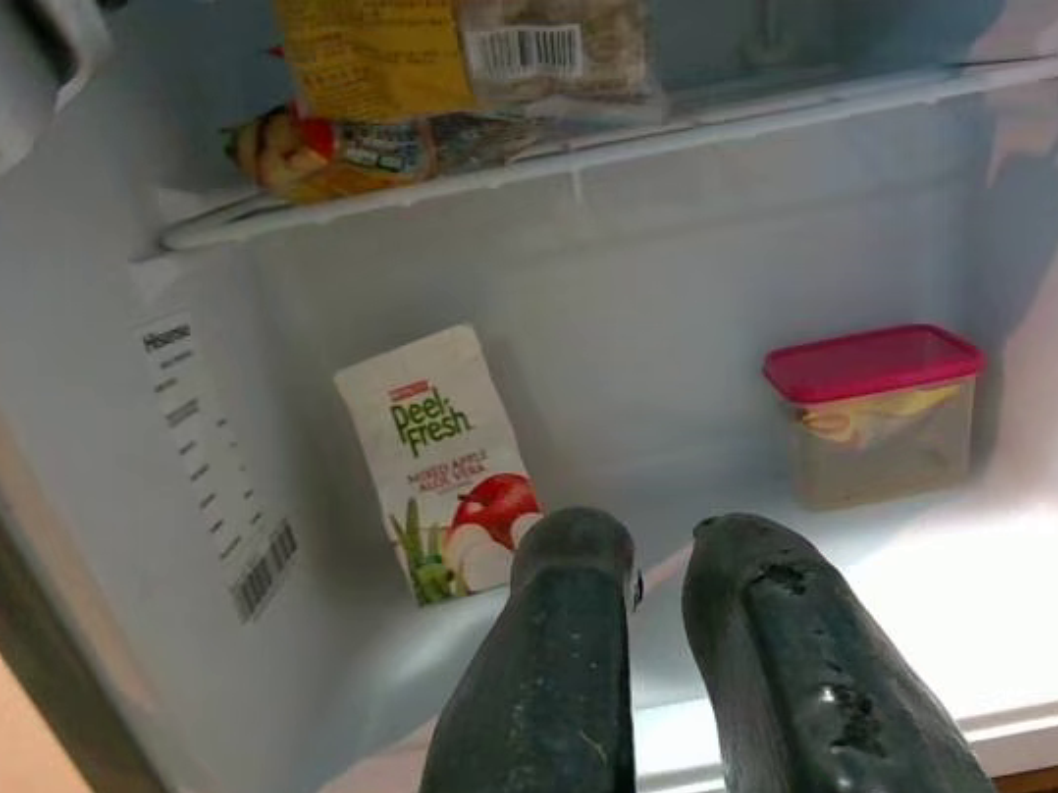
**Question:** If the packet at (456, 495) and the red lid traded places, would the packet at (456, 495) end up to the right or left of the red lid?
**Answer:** Right.

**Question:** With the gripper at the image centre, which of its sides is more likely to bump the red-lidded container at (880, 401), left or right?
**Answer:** Right.

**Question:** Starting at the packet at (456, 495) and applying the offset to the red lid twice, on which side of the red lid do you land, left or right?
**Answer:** Right.

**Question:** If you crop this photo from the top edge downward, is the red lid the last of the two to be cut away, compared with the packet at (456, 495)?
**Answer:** No.

